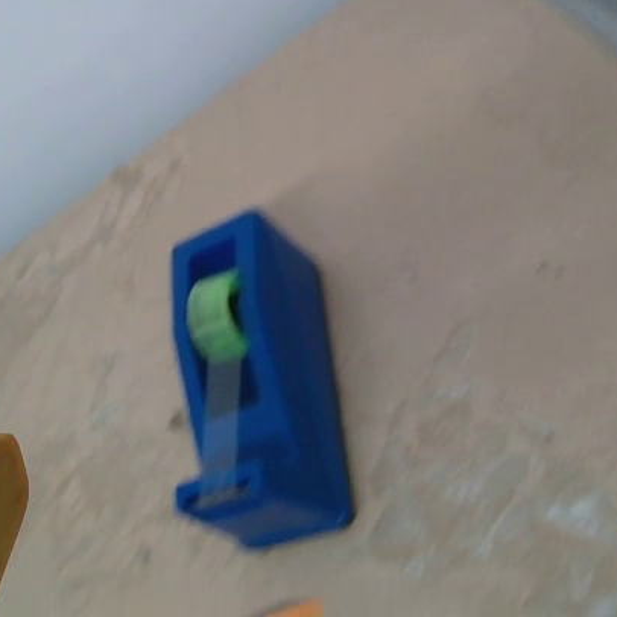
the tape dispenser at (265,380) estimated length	6.2 in
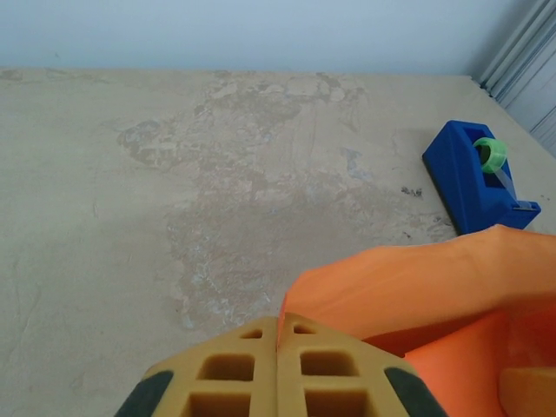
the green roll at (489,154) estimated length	1.6 in
